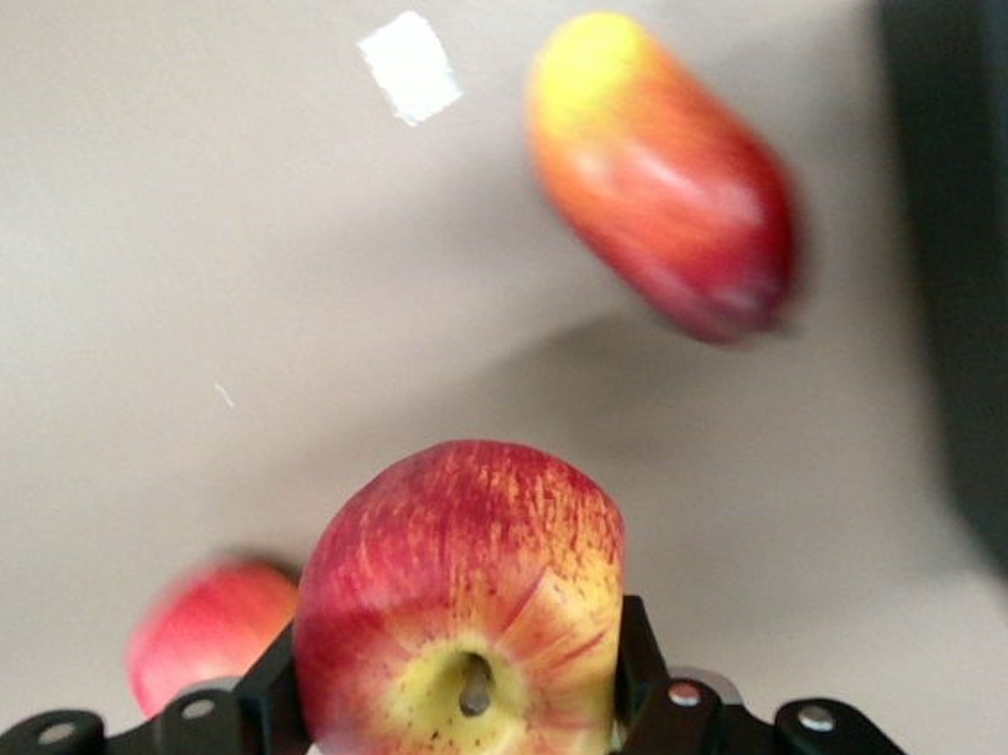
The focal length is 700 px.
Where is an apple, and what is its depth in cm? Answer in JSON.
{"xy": [461, 610], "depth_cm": 11.8}
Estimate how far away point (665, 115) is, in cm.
20.4
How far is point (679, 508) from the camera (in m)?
0.306
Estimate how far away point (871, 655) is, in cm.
32.8
